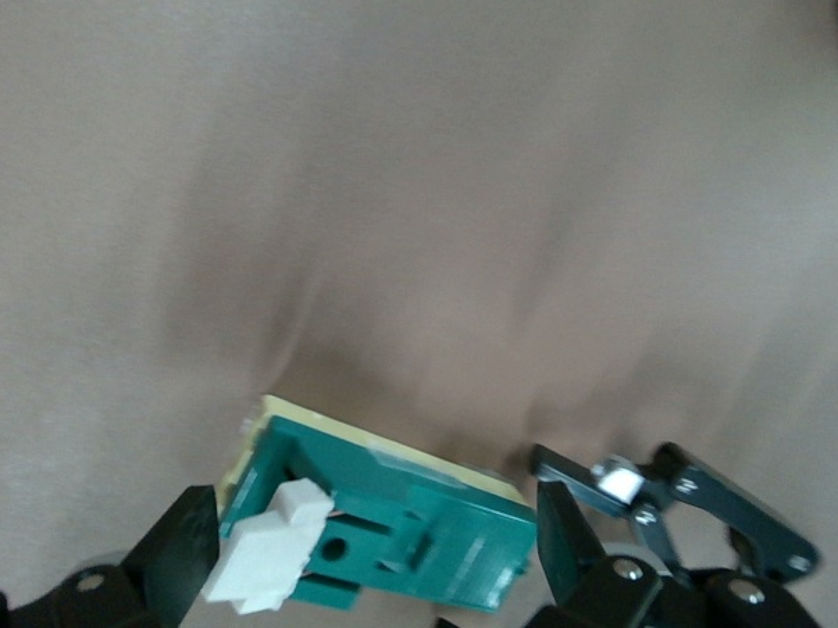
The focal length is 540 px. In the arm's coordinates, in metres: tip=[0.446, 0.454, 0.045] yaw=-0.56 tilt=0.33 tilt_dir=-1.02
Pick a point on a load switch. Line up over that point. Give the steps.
Load switch: at (412, 517)
Going straight down, the gripper lands at: (371, 473)
Error right in the image ≈ 0.014 m
Error up in the image ≈ -0.023 m
Image right, in the arm's axes = (cos(yaw), sin(yaw)) = (cos(-0.56), sin(-0.56)) = (0.847, -0.531)
Image up, in the arm's axes = (-sin(yaw), cos(yaw)) = (0.531, 0.847)
Move = error right * image right + error up * image up = 0.014 * (0.847, -0.531) + (-0.023) * (0.531, 0.847) = (0.000, -0.027) m
Target = tip + move = (0.446, 0.454) + (0.000, -0.027) = (0.446, 0.427) m
Distance to move = sqrt(0.000^2 + (-0.027)^2) = 0.027 m
Lined up already (within 0.02 m)? 0.027 >= 0.02, so no
